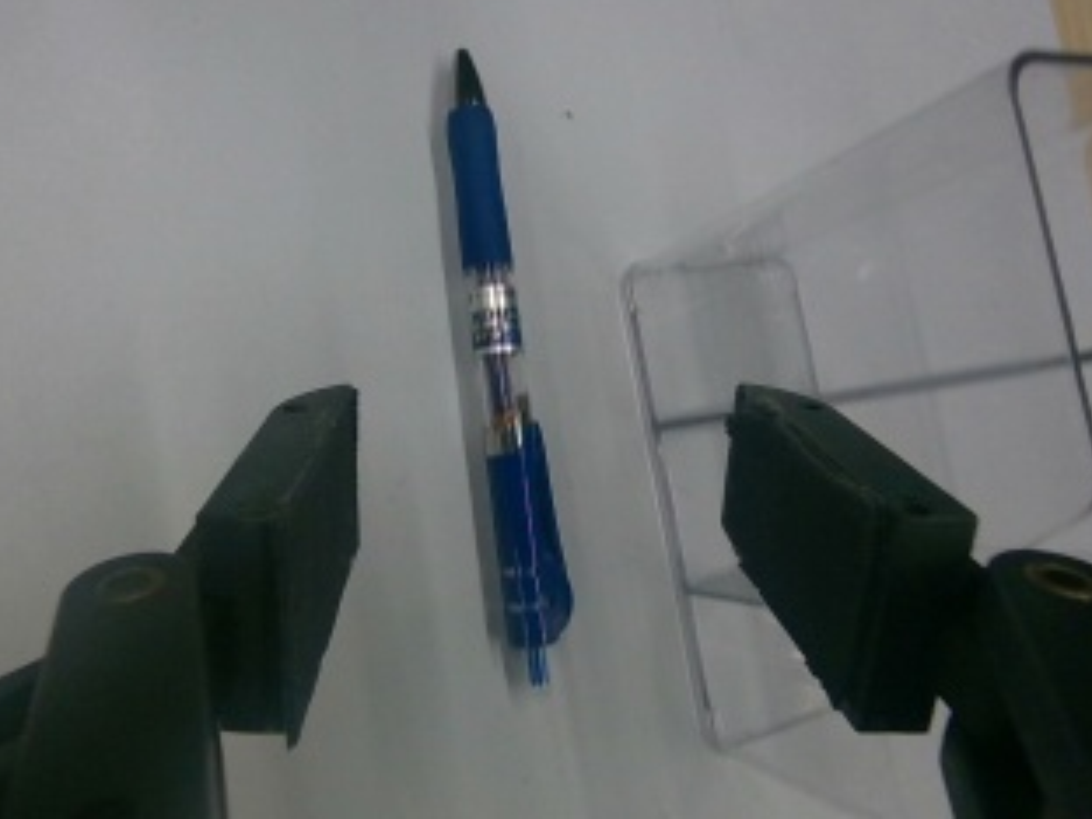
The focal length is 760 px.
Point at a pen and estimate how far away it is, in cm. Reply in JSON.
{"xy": [523, 523], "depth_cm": 16.5}
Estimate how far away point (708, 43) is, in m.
0.217
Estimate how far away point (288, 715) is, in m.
0.071
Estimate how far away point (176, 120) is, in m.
0.160
